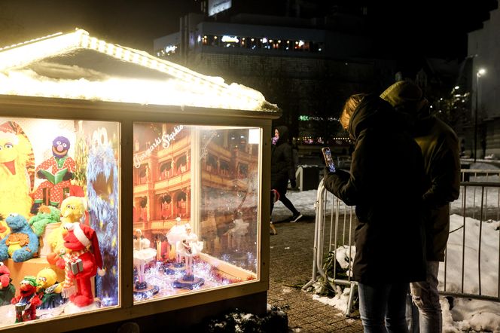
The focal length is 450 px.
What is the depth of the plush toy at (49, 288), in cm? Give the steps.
Opposite edges: (47, 267), (51, 308)
Physical size ≈ 35.7 cm
Size in pixels = √((51 − 47)² + (308 − 267)²) = 41 px
Distance = focal length × physical size / size in pixels = 450 × 35.7 / 41 = 391.8 cm
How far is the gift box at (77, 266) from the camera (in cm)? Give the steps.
Opposite edges: (75, 258), (75, 274)
Physical size ≈ 14.4 cm
Size in pixels = 274 − 258 = 16 px
Distance = focal length × physical size / size in pixels = 450 × 14.4 / 16 = 405.0 cm
